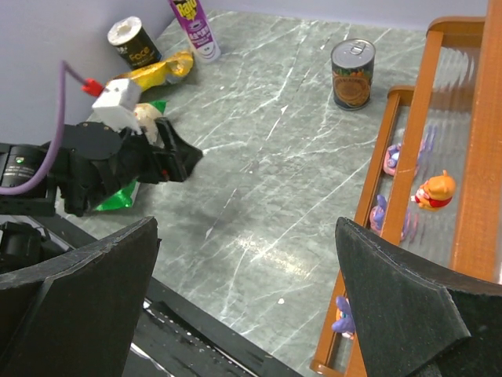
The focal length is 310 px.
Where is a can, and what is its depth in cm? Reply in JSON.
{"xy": [353, 56], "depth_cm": 52.9}
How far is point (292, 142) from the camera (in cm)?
60.7
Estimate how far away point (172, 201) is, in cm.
61.4
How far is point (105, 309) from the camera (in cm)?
9.9
